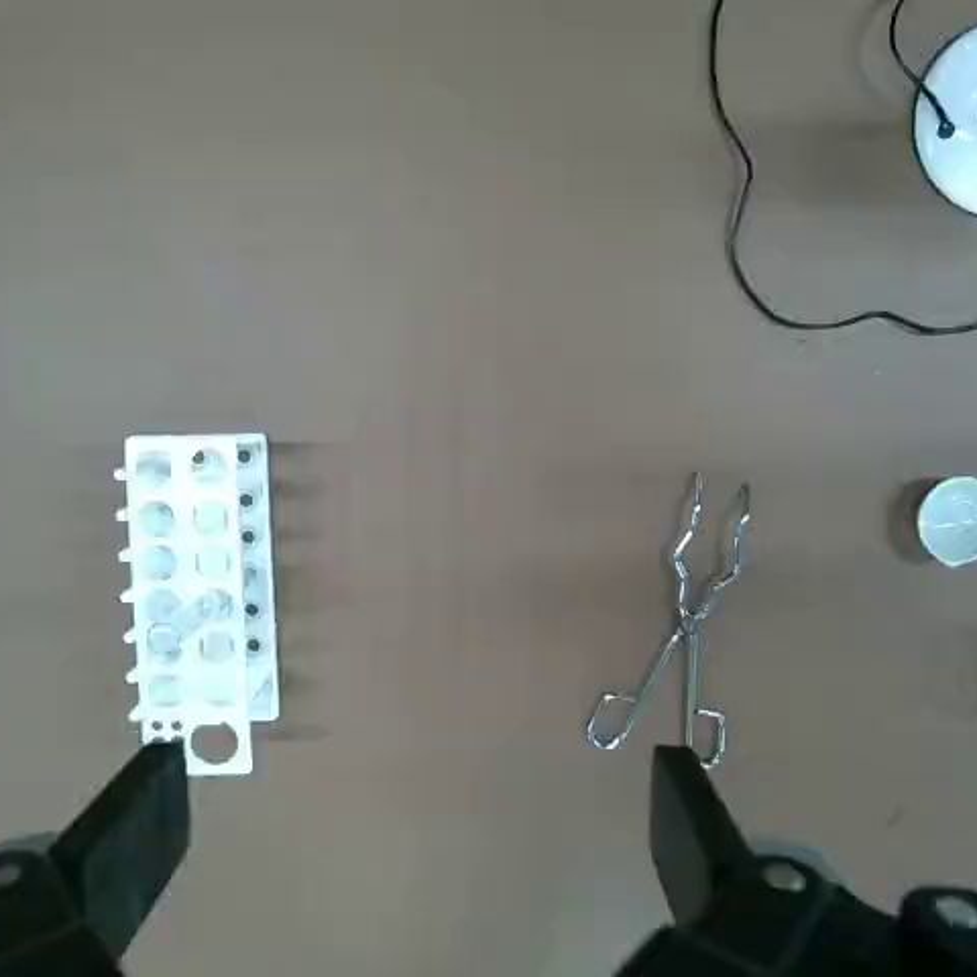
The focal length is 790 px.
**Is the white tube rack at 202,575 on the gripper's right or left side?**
left

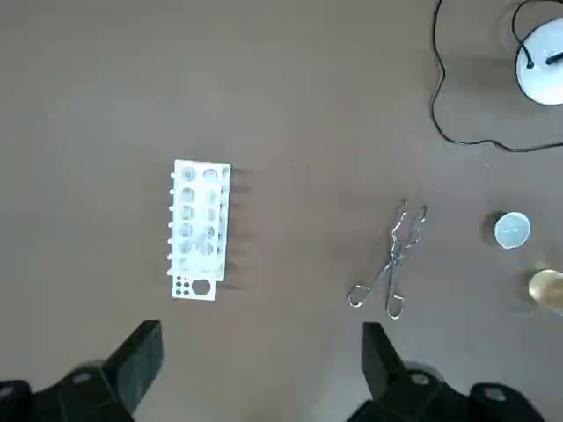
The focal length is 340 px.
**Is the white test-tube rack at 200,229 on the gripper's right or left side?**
left

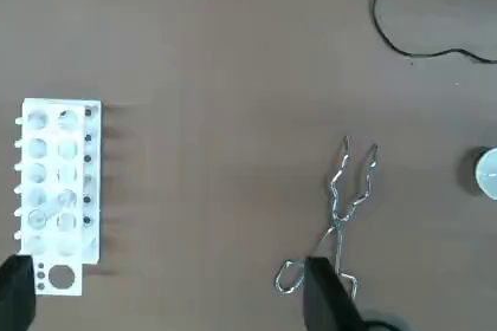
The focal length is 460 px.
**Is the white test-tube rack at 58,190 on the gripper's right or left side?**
left

